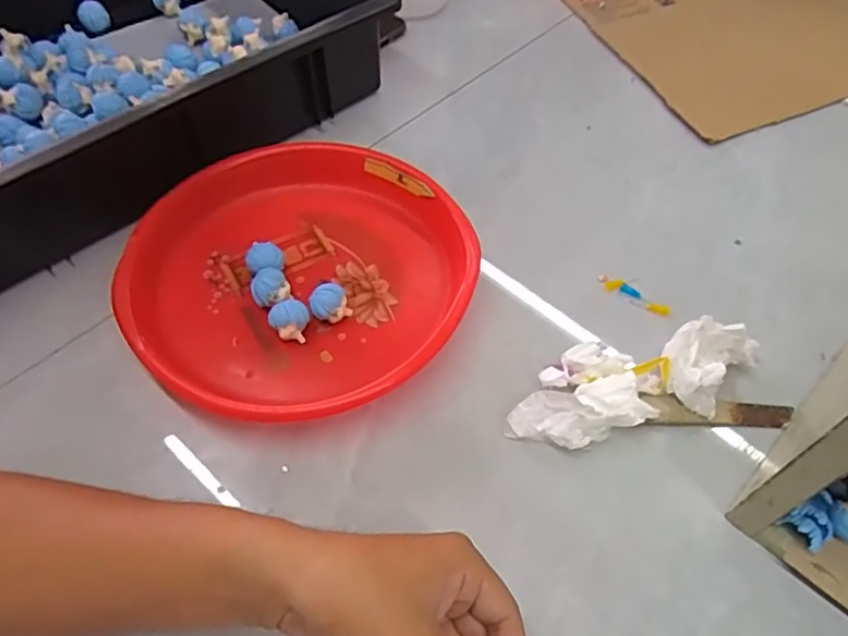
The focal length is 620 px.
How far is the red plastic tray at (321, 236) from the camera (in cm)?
47.4
